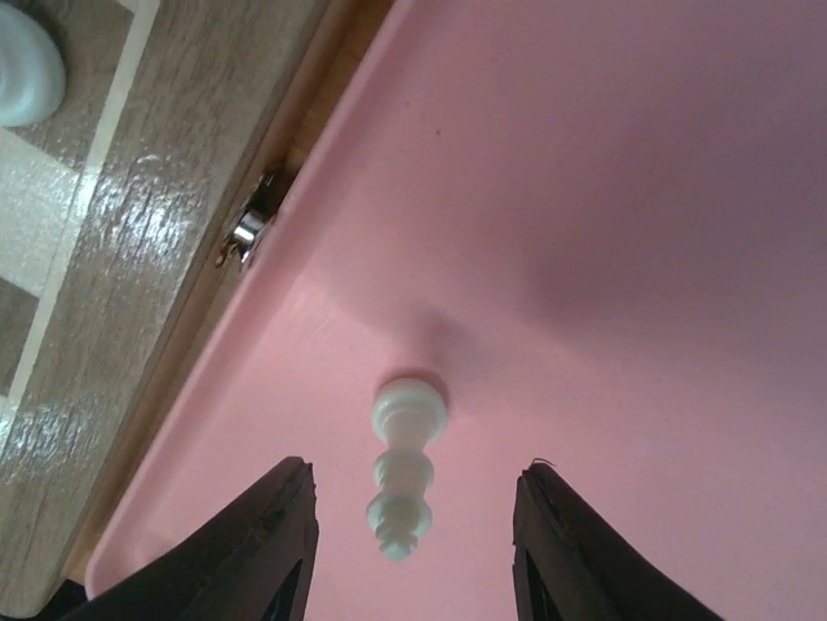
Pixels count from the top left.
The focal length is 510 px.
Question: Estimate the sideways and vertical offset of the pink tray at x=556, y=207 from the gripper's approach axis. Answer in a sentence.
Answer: In the end effector's frame, pointing the fingers straight at the pink tray at x=556, y=207 calls for a shift of 2.9 cm right and 4.4 cm up.

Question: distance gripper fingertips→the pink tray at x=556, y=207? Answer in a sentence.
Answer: Distance from the claw tips to the pink tray is estimated at 6.6 cm.

